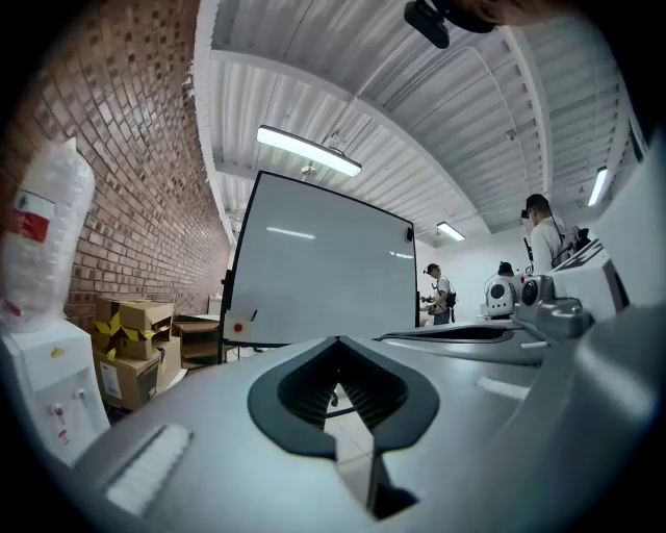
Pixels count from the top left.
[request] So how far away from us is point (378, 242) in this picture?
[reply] Roughly 1030 millimetres.
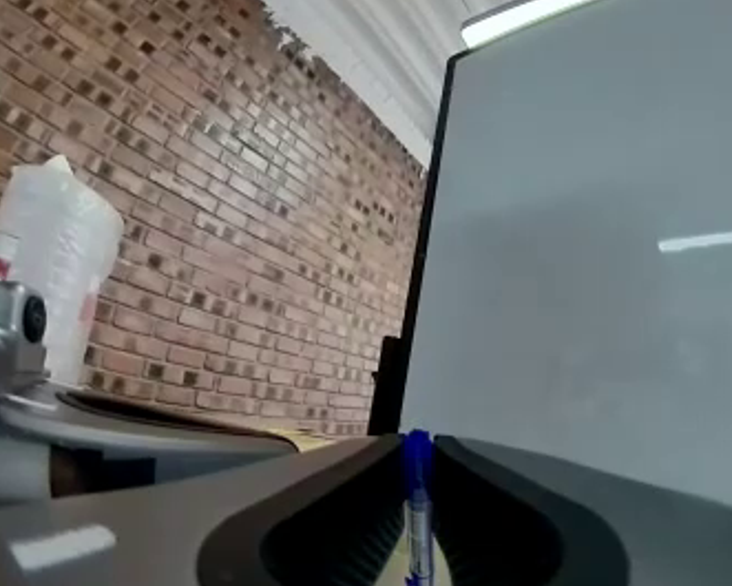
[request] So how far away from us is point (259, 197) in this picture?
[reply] Roughly 1198 millimetres.
